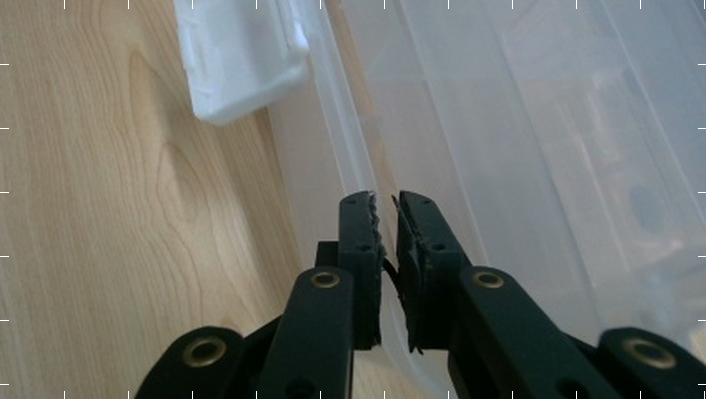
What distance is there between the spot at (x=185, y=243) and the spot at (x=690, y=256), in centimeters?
32.8 cm
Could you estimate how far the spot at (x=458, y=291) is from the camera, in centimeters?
7.0 cm
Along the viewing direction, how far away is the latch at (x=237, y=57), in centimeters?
13.8 cm
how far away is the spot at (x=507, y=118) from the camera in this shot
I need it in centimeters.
25.4 cm
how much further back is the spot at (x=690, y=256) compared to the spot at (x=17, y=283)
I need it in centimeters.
10.0 cm
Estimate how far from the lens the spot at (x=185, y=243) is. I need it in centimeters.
18.0 cm
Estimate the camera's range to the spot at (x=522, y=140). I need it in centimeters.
25.3 cm
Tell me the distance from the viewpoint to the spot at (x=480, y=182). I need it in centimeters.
23.5 cm
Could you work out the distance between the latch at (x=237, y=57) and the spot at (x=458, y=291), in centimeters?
11.8 cm
